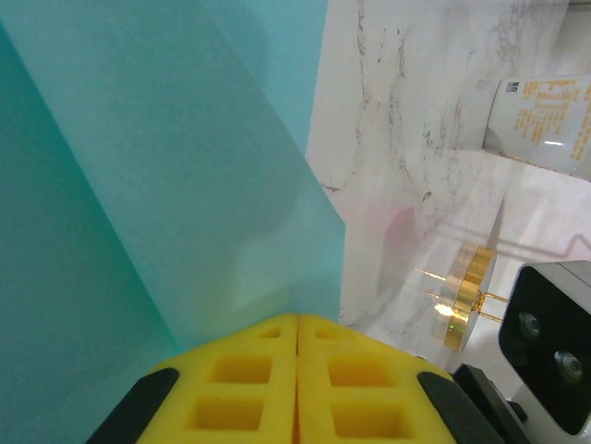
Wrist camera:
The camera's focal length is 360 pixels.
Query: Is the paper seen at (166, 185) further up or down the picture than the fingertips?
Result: up
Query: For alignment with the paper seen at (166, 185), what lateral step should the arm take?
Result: left 2.3 centimeters
